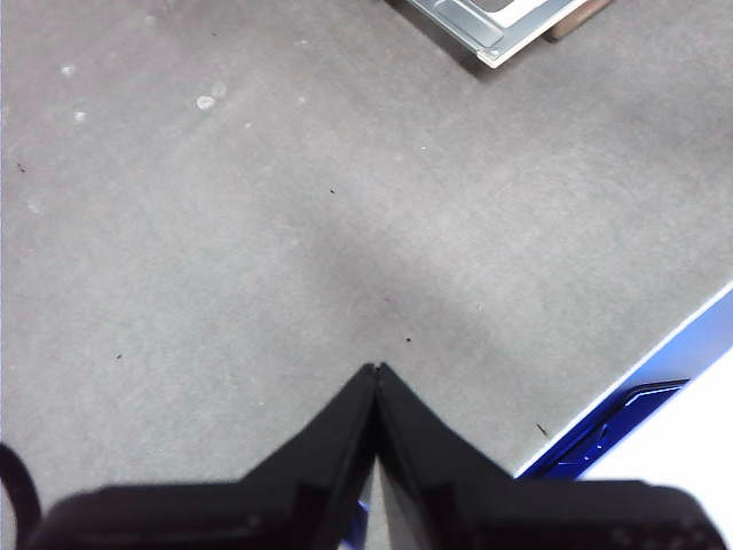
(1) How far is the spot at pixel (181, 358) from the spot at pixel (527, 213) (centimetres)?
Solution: 29.3 centimetres
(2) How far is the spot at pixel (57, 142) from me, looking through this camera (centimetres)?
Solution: 52.1 centimetres
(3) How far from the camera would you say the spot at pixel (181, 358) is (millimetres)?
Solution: 412 millimetres
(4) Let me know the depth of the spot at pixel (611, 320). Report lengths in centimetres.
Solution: 36.0 centimetres
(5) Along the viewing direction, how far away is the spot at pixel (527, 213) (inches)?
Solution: 15.8 inches
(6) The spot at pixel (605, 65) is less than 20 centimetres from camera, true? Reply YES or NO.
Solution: NO
